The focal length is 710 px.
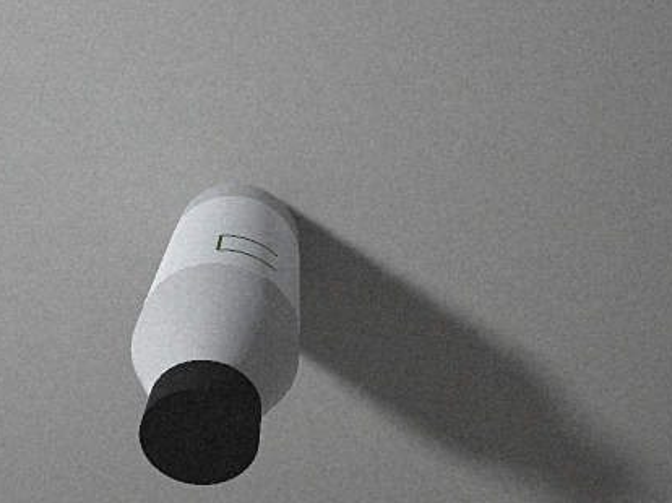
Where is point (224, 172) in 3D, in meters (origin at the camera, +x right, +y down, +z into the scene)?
(-0.043, -0.031, 0.276)

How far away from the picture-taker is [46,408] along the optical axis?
31.6 centimetres

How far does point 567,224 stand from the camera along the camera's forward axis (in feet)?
0.957

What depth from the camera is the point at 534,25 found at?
26.0cm

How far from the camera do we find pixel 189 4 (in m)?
0.250

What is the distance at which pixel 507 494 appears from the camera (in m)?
0.348

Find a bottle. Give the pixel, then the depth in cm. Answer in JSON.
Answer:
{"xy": [218, 333], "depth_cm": 18.7}

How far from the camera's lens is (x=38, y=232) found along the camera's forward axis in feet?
0.923

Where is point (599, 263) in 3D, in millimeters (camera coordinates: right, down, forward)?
(108, 5, 299)

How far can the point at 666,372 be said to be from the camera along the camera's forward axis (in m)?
0.323

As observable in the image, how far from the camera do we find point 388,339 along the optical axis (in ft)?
1.016
